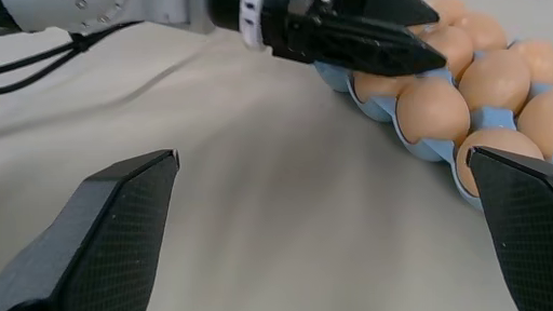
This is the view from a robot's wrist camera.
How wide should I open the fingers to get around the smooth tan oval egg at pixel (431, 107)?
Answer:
about 1.6 inches
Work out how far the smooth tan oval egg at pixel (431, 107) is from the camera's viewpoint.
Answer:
about 9.5 inches
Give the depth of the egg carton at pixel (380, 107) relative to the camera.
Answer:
about 10.4 inches
